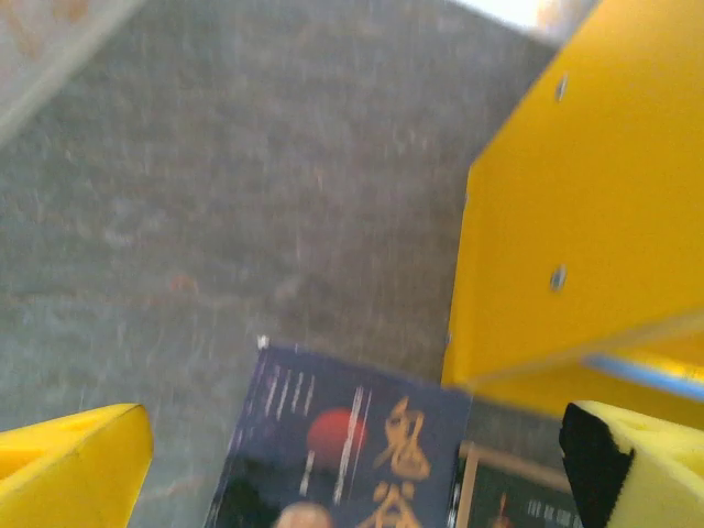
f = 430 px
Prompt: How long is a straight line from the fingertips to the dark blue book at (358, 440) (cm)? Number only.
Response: 20.0

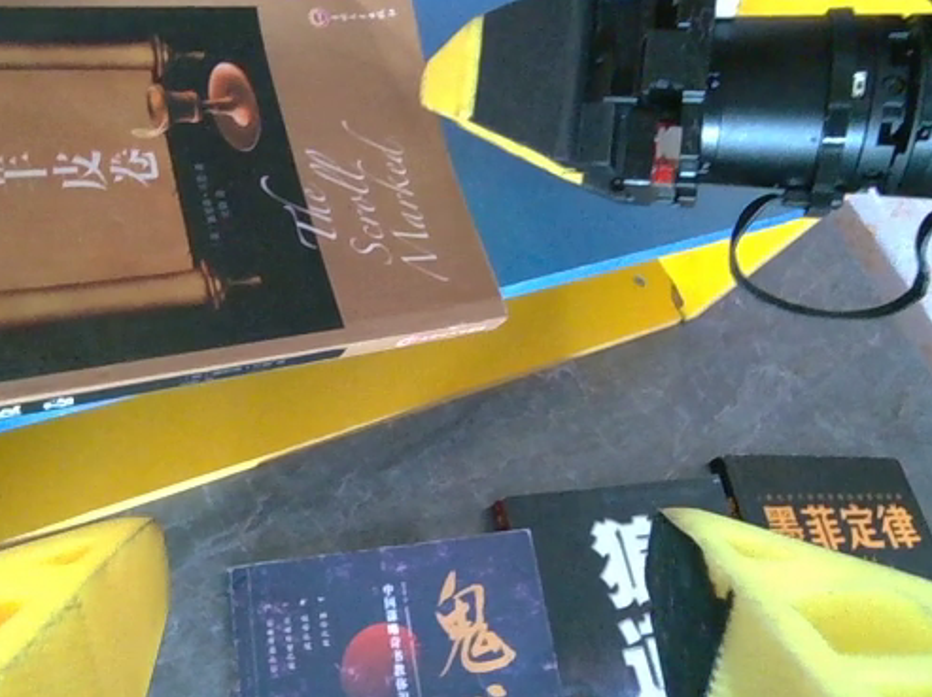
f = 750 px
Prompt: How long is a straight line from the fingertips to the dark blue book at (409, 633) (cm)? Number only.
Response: 28.1

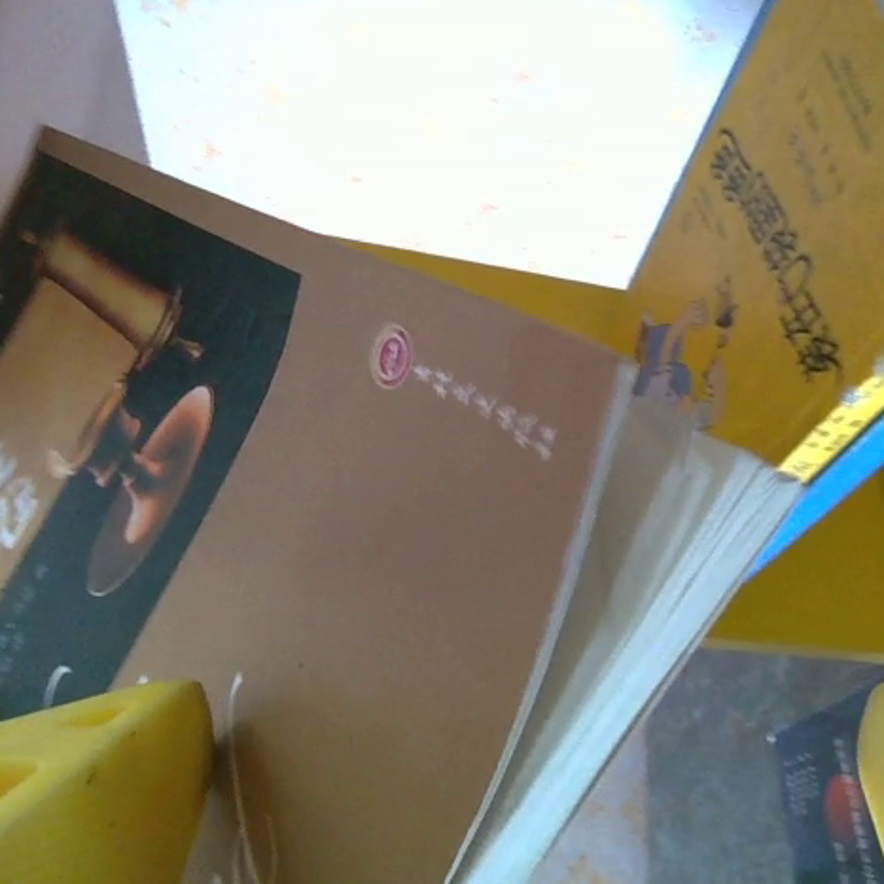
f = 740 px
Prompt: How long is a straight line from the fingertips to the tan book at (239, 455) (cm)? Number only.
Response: 5.5

